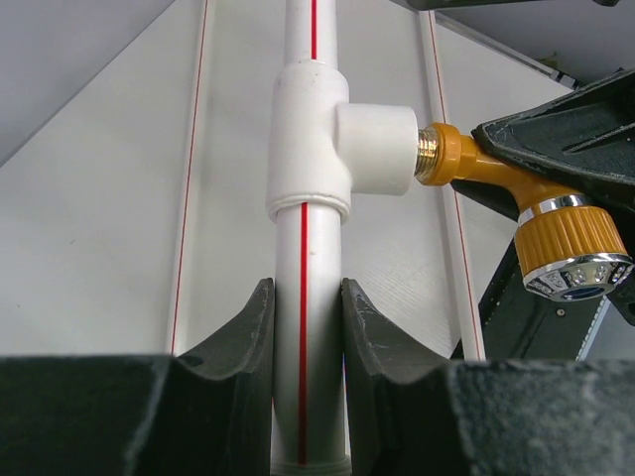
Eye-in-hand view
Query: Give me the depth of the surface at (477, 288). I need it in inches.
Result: Around 21.2 in.
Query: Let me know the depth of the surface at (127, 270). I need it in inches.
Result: About 21.5 in.
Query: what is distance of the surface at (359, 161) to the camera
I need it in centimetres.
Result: The surface at (359, 161) sits about 16.4 cm away.
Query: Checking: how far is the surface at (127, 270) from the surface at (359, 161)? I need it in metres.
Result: Close to 0.487 m.
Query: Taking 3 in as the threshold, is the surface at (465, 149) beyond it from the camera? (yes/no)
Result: Yes.
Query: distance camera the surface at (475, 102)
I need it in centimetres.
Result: Roughly 64.2 cm.
